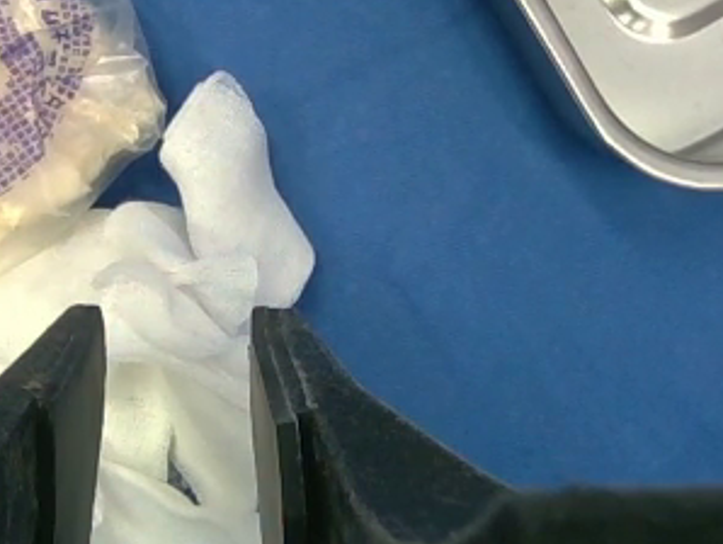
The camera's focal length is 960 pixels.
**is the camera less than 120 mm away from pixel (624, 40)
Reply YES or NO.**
NO

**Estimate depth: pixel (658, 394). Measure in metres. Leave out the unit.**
0.249

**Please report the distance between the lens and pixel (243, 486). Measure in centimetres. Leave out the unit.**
21.3

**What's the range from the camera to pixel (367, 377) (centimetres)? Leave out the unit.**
24.4

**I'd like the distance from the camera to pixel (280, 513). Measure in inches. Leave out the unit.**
4.0

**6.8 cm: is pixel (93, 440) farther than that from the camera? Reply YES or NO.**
YES

